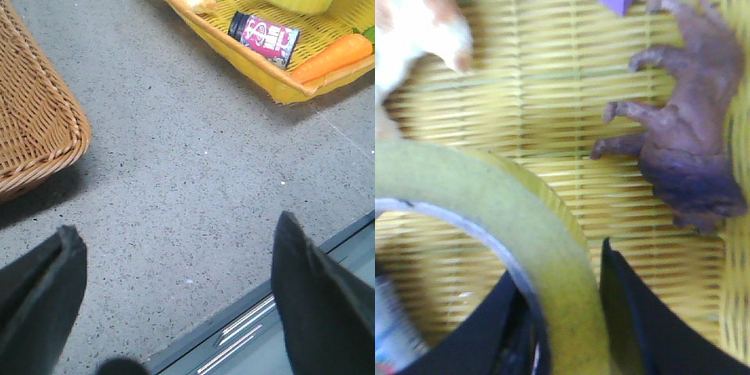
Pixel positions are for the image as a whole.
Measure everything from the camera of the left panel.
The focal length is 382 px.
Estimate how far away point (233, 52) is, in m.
0.418
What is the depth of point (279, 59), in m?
0.445
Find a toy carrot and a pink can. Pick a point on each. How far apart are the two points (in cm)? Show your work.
Toy carrot: at (337, 57), depth ≈ 44.7 cm
Pink can: at (263, 37), depth ≈ 43.9 cm
Gap in the image plane ≈ 8.9 cm
Depth gap = 44.7 - 43.9 = 0.8 cm
Distance = √(gap in the image plane² + depth gap²) = √(8.9² + 0.8²) = 8.9 cm
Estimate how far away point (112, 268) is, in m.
0.296
